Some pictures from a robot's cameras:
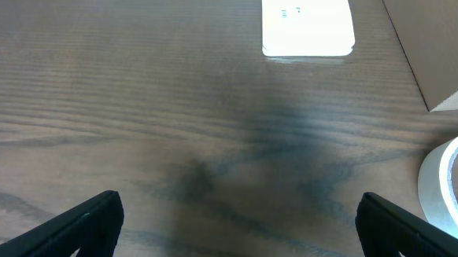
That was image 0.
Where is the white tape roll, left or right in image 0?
right
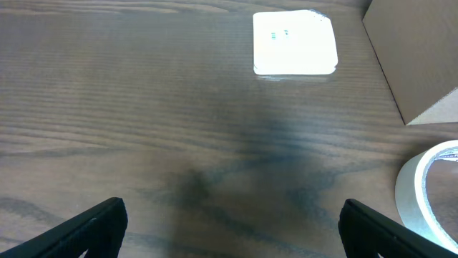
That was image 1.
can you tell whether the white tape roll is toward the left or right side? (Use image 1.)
right
